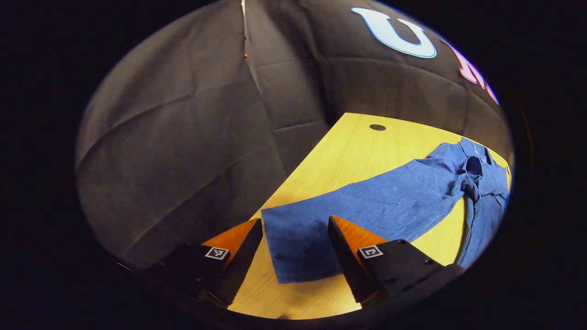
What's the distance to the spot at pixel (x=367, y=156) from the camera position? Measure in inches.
11.6
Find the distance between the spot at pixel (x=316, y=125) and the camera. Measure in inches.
27.1
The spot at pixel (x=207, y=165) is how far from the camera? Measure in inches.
18.5
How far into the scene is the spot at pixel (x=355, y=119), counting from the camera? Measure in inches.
19.7
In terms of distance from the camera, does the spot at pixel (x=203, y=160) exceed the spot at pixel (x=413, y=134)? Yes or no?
Yes
